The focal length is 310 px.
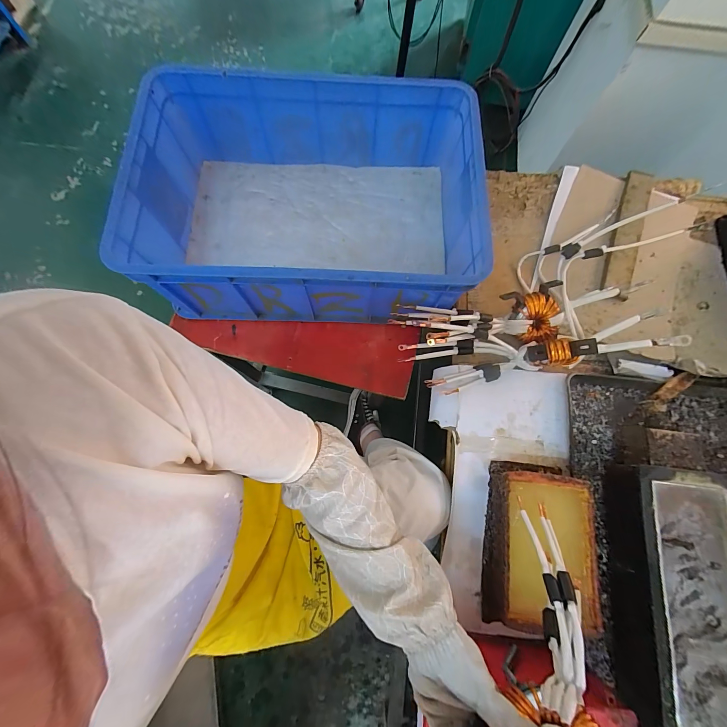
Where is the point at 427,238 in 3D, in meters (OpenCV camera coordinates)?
(0.150, -0.292, 0.725)

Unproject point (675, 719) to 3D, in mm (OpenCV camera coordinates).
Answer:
(380, 434, 379)

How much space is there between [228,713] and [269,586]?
1090 millimetres

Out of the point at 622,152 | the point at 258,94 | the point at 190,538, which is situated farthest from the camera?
the point at 622,152

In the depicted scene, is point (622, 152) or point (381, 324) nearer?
point (381, 324)

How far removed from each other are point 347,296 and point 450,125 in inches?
17.16

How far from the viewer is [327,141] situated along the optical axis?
0.702 m

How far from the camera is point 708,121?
3.299ft

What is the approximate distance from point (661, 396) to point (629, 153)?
1.149 m

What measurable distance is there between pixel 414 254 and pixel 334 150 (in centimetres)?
30.6

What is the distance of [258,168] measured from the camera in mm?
738

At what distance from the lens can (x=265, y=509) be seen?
0.422m

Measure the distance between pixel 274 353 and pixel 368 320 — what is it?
20.8 cm

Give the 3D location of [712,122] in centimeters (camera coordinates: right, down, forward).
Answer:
(112.0, -77.6, 100.2)

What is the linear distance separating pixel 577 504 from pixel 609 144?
1.366 meters

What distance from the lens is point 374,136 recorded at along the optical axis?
68.1 centimetres

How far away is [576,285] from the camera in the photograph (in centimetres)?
66.1

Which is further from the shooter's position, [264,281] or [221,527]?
[264,281]

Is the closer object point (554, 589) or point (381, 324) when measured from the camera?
point (554, 589)

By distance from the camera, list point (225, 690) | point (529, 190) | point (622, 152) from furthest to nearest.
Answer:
1. point (622, 152)
2. point (225, 690)
3. point (529, 190)

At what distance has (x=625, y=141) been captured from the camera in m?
1.130

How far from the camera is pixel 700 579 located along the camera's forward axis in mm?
417

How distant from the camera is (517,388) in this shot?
0.561 m
